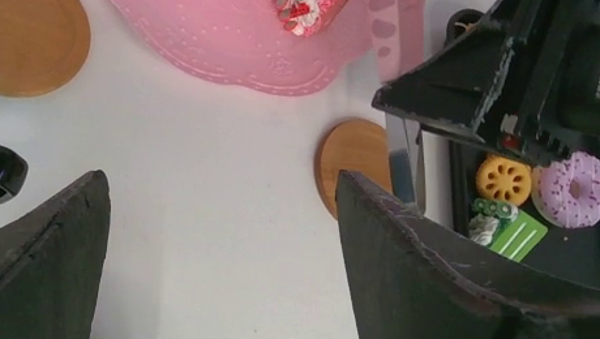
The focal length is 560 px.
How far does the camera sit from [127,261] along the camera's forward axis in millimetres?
325

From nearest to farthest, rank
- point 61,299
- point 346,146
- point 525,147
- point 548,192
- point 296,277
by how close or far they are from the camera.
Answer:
point 61,299 < point 525,147 < point 296,277 < point 346,146 < point 548,192

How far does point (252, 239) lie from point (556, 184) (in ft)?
0.945

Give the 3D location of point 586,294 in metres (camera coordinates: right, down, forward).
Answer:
(0.036, 0.016, 0.079)

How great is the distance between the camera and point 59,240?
0.329ft

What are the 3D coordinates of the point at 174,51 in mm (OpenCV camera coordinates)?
(-85, -79, 365)

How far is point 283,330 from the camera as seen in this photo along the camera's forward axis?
0.369 meters

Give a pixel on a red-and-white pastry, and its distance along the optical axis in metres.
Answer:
[309,4], 0.413 metres

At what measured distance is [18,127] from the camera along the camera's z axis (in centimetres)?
30.7

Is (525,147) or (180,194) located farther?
(180,194)

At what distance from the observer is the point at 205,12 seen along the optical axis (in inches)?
15.43

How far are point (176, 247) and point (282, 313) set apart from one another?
8.3cm

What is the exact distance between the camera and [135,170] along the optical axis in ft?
1.118

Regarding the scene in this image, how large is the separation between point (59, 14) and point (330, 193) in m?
0.221

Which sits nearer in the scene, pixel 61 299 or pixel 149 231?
pixel 61 299

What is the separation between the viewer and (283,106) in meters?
0.414

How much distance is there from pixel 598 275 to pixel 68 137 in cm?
48.1

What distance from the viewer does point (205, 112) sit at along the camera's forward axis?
0.377m
